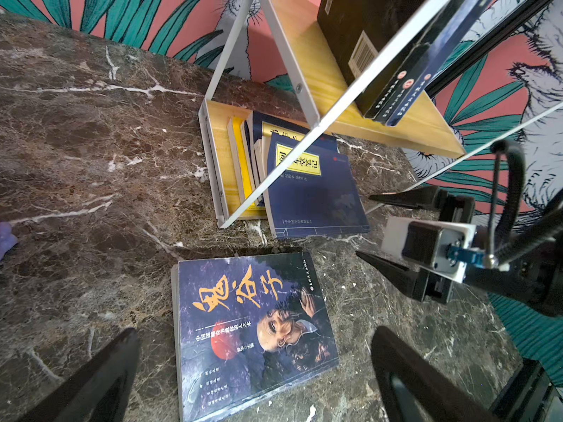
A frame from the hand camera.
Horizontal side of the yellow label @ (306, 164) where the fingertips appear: left
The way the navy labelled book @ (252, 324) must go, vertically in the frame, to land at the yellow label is up.
